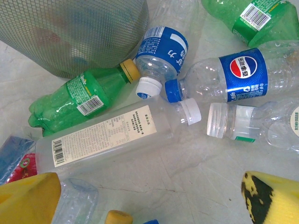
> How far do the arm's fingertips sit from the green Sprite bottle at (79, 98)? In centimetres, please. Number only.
17.3
